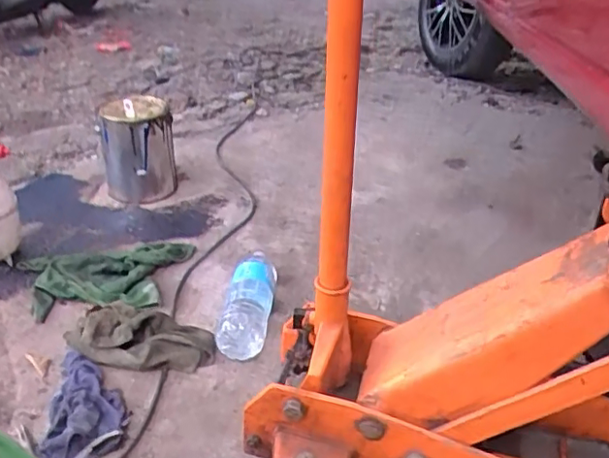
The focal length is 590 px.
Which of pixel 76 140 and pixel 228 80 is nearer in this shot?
pixel 76 140

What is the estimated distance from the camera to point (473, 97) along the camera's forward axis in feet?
6.975

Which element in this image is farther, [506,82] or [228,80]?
[506,82]

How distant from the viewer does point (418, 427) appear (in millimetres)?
687

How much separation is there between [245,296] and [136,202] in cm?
49.1

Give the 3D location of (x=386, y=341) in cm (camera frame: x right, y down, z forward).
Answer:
(10.7, 14.7, 77.2)

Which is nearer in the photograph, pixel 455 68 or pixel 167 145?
pixel 167 145

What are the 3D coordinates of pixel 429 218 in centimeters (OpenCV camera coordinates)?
(28.8, -2.4, 136.2)

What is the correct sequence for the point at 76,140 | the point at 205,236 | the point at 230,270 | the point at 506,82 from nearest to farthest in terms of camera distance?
1. the point at 230,270
2. the point at 205,236
3. the point at 76,140
4. the point at 506,82

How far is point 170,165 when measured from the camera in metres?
1.369

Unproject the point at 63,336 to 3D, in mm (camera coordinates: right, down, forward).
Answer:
(-398, 177, 974)

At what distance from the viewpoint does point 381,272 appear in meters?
1.182

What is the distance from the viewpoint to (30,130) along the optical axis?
183.6 centimetres

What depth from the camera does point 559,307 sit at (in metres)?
0.593

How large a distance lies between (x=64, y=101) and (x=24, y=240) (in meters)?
1.044

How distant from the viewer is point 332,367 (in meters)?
0.771

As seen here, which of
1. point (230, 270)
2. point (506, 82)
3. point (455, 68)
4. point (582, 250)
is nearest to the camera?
point (582, 250)

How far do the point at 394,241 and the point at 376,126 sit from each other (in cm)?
57.6

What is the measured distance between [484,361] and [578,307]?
116 mm

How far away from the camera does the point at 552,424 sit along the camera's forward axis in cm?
84.0

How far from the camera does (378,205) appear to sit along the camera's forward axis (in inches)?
57.79

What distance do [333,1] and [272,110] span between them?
1.477m

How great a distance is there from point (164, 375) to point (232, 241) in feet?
1.294
